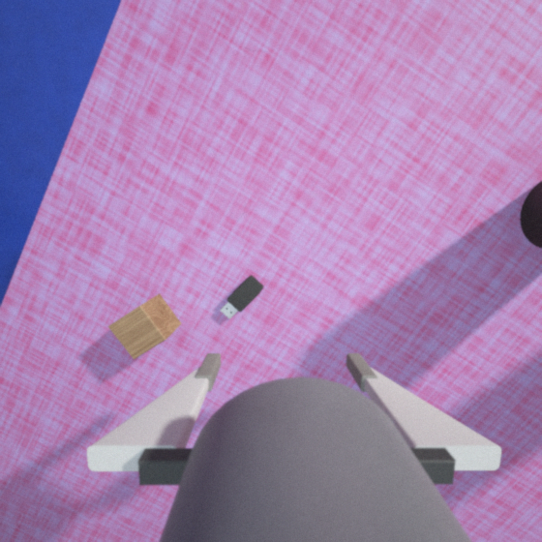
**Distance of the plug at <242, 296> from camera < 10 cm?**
No

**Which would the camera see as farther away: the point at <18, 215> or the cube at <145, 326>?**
The point at <18, 215>

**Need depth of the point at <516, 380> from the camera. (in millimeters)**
240 mm

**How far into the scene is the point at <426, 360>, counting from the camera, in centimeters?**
24.0 cm

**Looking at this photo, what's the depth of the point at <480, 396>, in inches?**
9.6 in

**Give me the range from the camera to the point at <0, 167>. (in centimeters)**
96.1 cm

